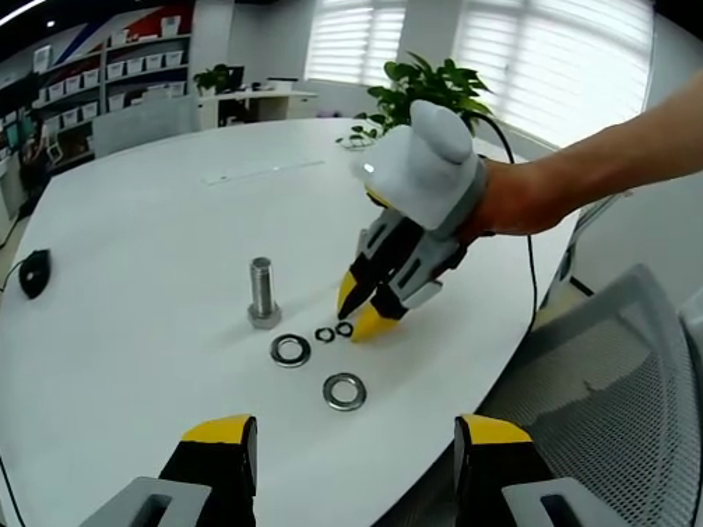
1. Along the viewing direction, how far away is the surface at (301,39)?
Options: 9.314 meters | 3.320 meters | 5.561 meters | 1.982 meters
3.320 meters
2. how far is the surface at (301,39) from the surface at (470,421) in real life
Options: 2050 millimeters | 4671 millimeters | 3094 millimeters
4671 millimeters
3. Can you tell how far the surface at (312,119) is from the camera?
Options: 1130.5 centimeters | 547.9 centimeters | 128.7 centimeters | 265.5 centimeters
128.7 centimeters
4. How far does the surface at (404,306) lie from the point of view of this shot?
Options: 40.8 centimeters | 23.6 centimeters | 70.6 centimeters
23.6 centimeters
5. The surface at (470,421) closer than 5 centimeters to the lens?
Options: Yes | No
No
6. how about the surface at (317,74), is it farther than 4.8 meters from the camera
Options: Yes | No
No
